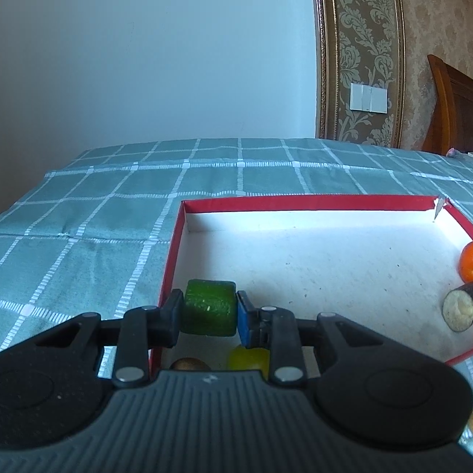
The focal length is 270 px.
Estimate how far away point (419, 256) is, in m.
0.210
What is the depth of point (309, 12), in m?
0.558
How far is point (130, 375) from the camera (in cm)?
6.0
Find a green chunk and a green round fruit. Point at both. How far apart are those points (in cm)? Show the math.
Green chunk: at (210, 312), depth ≈ 13.2 cm
Green round fruit: at (242, 358), depth ≈ 12.1 cm
Difference in the image plane ≈ 2.7 cm
Depth difference = 13.2 − 12.1 = 1.1 cm
Distance = √(difference in the image plane² + depth difference²) = √(2.7² + 1.1²) = 2.9 cm
